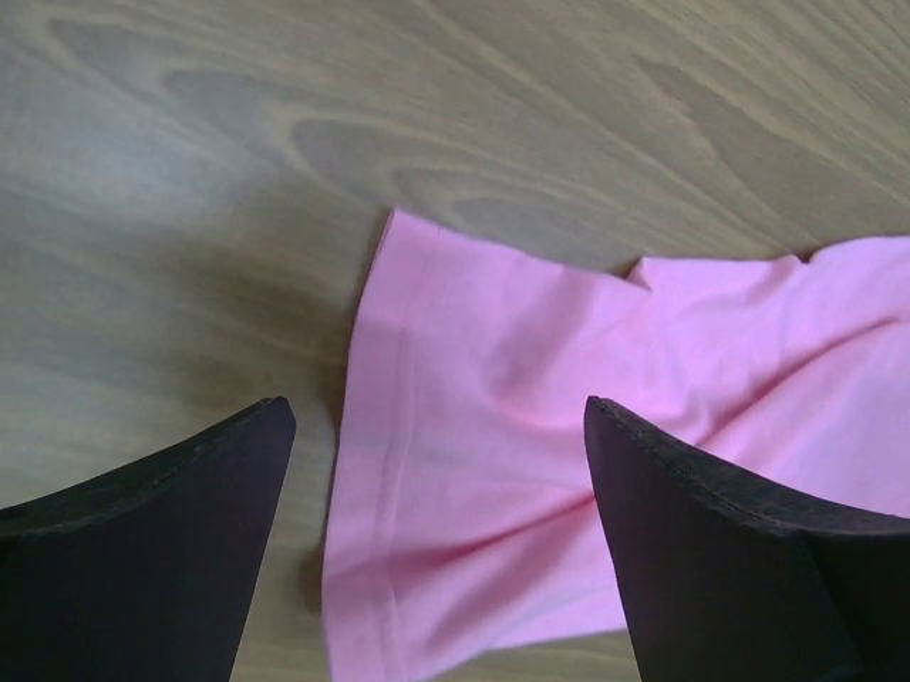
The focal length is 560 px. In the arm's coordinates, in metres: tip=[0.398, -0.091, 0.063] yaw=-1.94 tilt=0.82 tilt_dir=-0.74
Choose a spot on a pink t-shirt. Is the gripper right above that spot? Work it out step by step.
Pink t-shirt: at (465, 550)
Going straight down, the gripper lands at: (394, 379)
Error right in the picture ≈ 0.027 m
Error up in the picture ≈ -0.069 m
Picture right, in the arm's axes = (cos(yaw), sin(yaw)) = (cos(-1.94), sin(-1.94)) = (-0.361, -0.933)
Picture up, in the arm's axes = (-sin(yaw), cos(yaw)) = (0.933, -0.361)
Move = error right × picture right + error up × picture up = 0.027 × (-0.361, -0.933) + (-0.069) × (0.933, -0.361) = (-0.074, 0.000) m
Target = tip + move = (0.398, -0.091) + (-0.074, 0.000) = (0.324, -0.091) m
Length of the move = √((-0.074)² + 0.000²) = 0.074 m
Lined up (within 0.02 m)? 0.074 ≥ 0.02, so no
